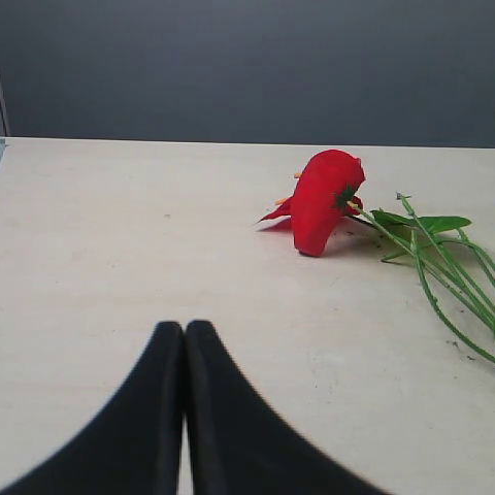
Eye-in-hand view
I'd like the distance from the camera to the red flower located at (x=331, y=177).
41.6cm
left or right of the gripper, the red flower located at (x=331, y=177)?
right
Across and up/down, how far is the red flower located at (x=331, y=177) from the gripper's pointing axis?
12.4cm to the right; 3.8cm down
